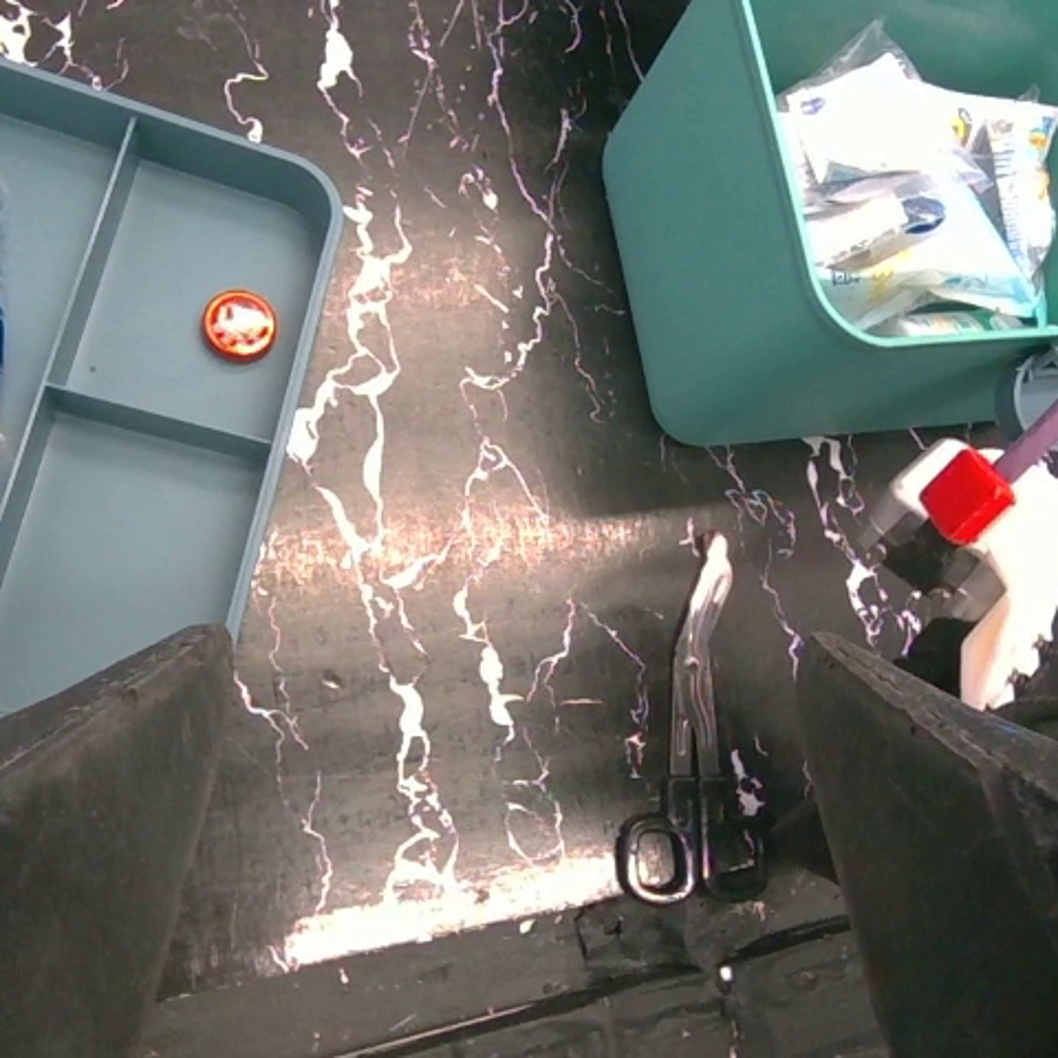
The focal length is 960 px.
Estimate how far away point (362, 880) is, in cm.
32.7
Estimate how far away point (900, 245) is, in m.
0.363
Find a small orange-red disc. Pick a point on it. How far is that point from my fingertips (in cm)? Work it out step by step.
Where the fingertips would meet: pixel (509, 652), depth ≈ 14.9 cm
Small orange-red disc: pixel (241, 318), depth ≈ 34.6 cm
Forward = object depth - fingertip depth = 34.6 - 14.9 = 19.7 cm
Right of the fingertips ≈ -10.1 cm
Down from the fingertips ≈ -9.8 cm
Straight-line distance = √(forward² + right² + down²) = √(19.7² + (-10.1)² + (-9.8)²) = 24.2 cm
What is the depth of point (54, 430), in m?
0.325
